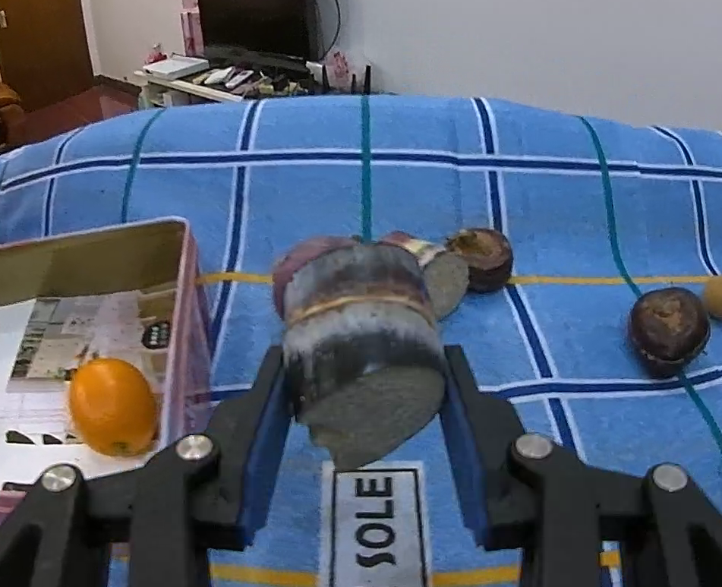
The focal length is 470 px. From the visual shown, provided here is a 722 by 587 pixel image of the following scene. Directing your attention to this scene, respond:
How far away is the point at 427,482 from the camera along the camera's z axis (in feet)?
0.542

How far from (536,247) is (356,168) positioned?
12.1 cm

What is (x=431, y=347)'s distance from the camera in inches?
3.98

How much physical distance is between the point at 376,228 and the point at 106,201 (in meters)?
0.184

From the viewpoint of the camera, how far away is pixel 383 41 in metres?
1.457

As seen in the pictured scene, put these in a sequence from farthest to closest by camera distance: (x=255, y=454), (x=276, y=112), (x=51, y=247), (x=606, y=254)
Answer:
(x=276, y=112) → (x=606, y=254) → (x=51, y=247) → (x=255, y=454)

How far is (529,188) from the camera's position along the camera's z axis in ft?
0.896

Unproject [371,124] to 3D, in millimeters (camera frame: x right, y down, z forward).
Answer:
(7, -109, 287)

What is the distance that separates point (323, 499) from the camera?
0.527 feet

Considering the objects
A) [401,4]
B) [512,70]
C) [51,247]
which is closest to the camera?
[51,247]

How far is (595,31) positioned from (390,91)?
2.554 feet

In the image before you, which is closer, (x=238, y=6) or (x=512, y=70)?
(x=512, y=70)

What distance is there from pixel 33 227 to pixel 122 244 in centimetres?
13.9

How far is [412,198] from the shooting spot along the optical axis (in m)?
0.275

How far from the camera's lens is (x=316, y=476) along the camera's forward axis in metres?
0.169

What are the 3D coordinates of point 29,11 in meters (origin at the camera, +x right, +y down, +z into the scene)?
(-2.902, -2.315, 2.679)

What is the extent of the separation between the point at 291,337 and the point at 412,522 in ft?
0.305

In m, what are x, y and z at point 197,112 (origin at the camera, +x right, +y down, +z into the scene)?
(-0.119, -0.128, 0.302)

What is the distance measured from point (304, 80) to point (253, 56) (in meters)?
0.396

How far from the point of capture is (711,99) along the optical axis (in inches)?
33.60

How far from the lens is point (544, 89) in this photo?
117.9 cm

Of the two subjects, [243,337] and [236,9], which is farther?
[236,9]

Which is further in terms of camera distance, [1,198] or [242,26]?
[242,26]
